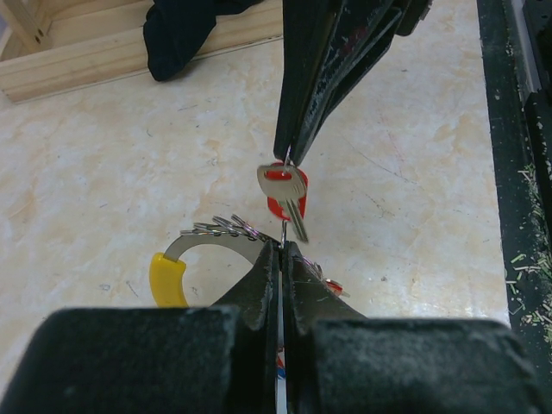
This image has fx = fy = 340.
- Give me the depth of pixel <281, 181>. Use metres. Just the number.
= 0.163
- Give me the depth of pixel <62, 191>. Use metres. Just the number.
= 0.357
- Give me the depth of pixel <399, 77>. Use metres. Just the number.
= 0.387
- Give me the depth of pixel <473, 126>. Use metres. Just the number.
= 0.331
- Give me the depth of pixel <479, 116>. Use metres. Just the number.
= 0.337
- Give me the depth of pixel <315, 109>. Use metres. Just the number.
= 0.135
